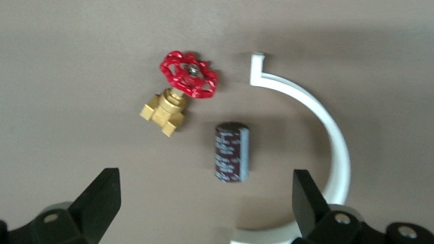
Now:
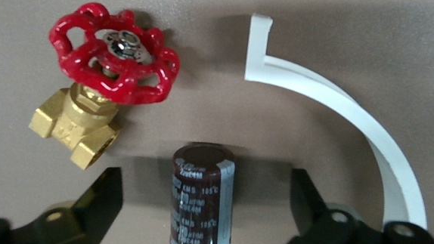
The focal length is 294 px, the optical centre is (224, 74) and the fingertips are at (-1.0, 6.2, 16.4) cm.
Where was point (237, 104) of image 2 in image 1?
[248, 99]
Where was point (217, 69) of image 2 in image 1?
[236, 80]
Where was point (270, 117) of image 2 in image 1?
[266, 105]
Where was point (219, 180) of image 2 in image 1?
[240, 137]
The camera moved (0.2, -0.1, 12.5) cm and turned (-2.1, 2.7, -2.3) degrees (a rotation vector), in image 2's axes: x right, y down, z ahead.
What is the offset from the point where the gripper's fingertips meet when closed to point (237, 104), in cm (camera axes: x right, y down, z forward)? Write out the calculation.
Match in image 1: (248, 99)
Lens distortion: small
With the camera's turn undone = (248, 99) rotated by (2.1, -2.7, 2.3) degrees = (233, 89)
Disparity in y = 89 - 104 = -15 px
Pixels from centre = 89 - 74 = 15 px
Depth = (focal length * move down - pixels from centre * move ahead) / disparity = (294 * (-0.1) - 15 * 12.5) / (-15) = (-29.4 - 187.5) / (-15) = -216.9 / (-15) = 14.5 cm
Right of the camera = (x - centre x) * depth / focal length = (237 - 224) * 14.5 / 294 = 0.6 cm
Down from the camera = (y - centre y) * depth / focal length = (104 - 74) * 14.5 / 294 = 1.5 cm
From the fingertips = (right, down, depth) - fingertips = (0.6, 1.5, 14.5) - (-1.0, 6.2, 16.4) = (1.6, -4.7, -1.9) cm
Between the fingers? no
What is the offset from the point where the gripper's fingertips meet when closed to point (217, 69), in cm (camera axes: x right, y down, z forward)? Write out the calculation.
Match in image 1: (236, 80)
Lens distortion: small
With the camera's turn undone = (236, 80) rotated by (2.1, -2.7, 2.3) degrees = (222, 69)
Disparity in x = 222 - 217 = 5 px, too small to triangulate
Estimated depth: about 14.5 cm
Right of the camera = (x - centre x) * depth / focal length = (217 - 224) * 14.5 / 294 = -0.3 cm
Down from the camera = (y - centre y) * depth / focal length = (69 - 74) * 14.5 / 294 = -0.2 cm
From the fingertips = (right, down, depth) - fingertips = (-0.3, -0.2, 14.5) - (-1.0, 6.2, 16.4) = (0.7, -6.4, -1.9) cm
Between the fingers? no
